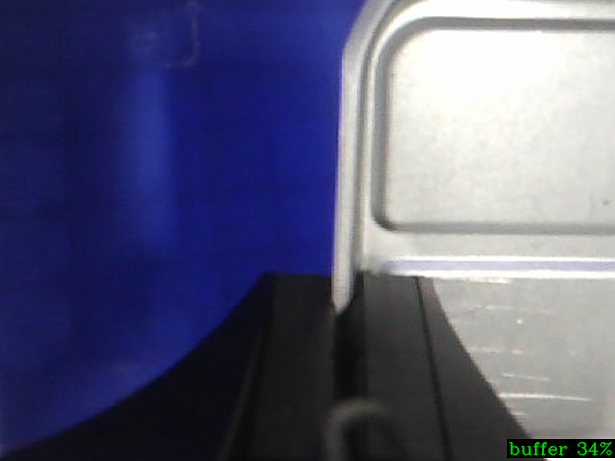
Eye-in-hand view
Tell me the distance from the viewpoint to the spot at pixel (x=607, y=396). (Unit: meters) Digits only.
0.143

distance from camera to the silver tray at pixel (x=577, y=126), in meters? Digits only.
0.130

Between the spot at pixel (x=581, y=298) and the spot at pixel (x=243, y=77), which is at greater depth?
spot at pixel (x=243, y=77)

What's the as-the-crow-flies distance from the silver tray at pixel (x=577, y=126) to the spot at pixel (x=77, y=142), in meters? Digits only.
0.233

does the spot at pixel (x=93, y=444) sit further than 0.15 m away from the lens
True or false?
False.

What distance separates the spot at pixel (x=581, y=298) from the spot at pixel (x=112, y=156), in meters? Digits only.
0.223

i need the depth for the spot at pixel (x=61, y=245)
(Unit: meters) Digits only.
0.292

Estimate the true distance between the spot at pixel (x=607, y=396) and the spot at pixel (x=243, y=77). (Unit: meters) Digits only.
0.225

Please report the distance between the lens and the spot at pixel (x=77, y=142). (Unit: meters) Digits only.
0.302

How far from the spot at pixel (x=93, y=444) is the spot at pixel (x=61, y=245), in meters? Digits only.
0.239

